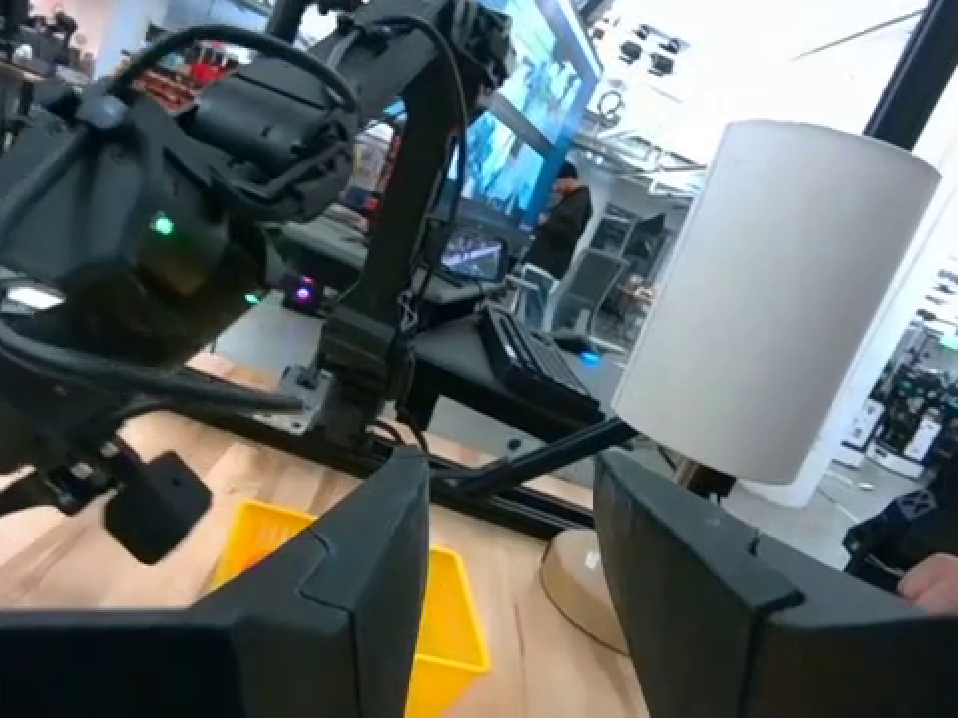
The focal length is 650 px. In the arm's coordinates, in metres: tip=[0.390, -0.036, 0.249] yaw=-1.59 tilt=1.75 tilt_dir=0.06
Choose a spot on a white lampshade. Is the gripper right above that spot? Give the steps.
White lampshade: pixel (785, 300)
Going straight down, the gripper lands: below the image
Offset right in the image ≈ 0.201 m
Offset up in the image ≈ 0.352 m
Image right, in the arm's axes = (cos(yaw), sin(yaw)) = (cos(-1.59), sin(-1.59)) = (-0.019, -1.000)
Image up, in the arm's axes = (-sin(yaw), cos(yaw)) = (1.000, -0.019)
Move = offset right × image right + offset up × image up = 0.201 × (-0.019, -1.000) + 0.352 × (1.000, -0.019) = (0.348, -0.208) m
New position = tip + move = (0.390, -0.036) + (0.348, -0.208) = (0.738, -0.244) m
Distance to move = √(0.348² + (-0.208)²) = 0.405 m
Lined up (within 0.02 m)? 0.405 ≥ 0.02, so no
